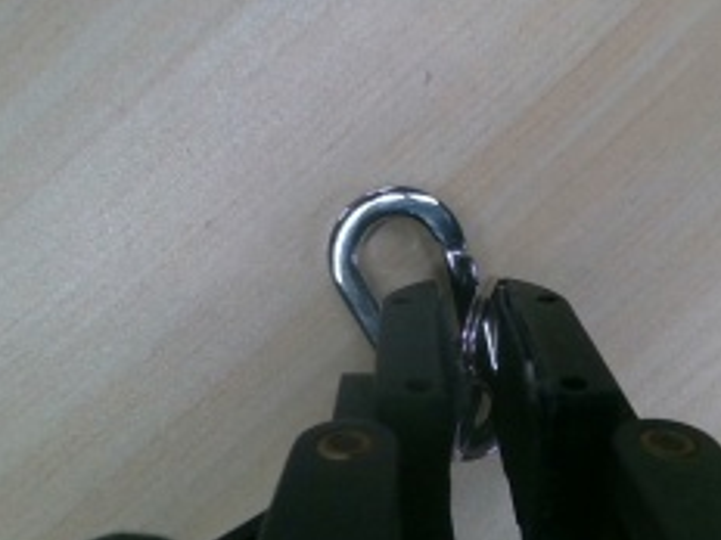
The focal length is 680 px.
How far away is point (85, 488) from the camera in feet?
0.386

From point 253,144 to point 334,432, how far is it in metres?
0.062

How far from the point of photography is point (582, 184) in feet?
0.393

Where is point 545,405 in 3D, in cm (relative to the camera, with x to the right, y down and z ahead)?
(2.1, 1.5, 7.3)

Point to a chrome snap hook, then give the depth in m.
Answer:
[390, 243], 0.118 m

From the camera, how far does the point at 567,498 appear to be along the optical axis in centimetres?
7.5

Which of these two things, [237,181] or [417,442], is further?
[237,181]

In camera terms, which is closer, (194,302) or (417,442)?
(417,442)

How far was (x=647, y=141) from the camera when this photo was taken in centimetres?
12.0

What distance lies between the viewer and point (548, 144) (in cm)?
11.9

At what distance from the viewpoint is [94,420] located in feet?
0.384

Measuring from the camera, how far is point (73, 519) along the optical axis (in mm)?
118

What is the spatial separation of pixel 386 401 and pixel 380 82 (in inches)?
2.52

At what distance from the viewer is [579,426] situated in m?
0.073

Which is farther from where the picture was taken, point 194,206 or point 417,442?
point 194,206

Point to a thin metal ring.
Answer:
[467, 389]

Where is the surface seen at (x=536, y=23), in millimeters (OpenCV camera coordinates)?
(31, -43, 118)

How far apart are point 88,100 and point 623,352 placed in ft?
0.337
